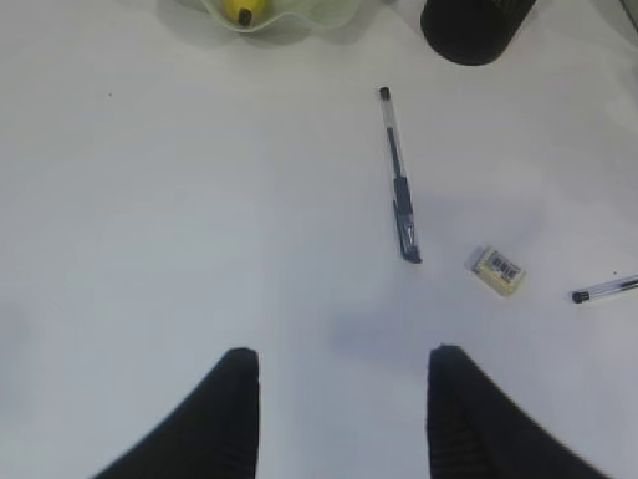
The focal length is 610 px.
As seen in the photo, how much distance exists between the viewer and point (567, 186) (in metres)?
0.485

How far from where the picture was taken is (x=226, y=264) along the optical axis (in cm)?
41.6

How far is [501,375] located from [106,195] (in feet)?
0.969

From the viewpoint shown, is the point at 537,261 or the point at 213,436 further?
the point at 537,261

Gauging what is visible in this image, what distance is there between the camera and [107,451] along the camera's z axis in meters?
0.362

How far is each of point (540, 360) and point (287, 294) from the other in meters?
0.181

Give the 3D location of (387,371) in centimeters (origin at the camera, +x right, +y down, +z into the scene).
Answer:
(4.5, 8.7, 40.5)

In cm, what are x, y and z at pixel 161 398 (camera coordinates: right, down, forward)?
(-9.6, 9.7, 37.7)

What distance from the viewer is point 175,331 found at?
39.4 centimetres

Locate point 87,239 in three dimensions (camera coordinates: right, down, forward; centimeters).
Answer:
(-15.2, 0.0, 40.8)

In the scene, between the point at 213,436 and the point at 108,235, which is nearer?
the point at 213,436

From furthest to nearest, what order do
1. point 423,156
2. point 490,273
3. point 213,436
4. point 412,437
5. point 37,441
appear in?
1. point 423,156
2. point 490,273
3. point 412,437
4. point 37,441
5. point 213,436

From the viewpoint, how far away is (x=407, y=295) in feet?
1.403

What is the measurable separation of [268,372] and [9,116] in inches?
9.96

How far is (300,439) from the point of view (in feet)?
1.248

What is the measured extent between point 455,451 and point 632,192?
463 millimetres

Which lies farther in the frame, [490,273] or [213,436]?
[490,273]

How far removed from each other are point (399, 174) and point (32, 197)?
0.256 m

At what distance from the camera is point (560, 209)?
0.475 meters

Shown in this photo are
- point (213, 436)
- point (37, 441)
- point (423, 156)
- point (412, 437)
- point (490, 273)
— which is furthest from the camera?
point (423, 156)

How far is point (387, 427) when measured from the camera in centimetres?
39.1

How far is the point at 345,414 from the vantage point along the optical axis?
1.280 feet

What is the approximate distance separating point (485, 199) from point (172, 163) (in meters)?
0.236
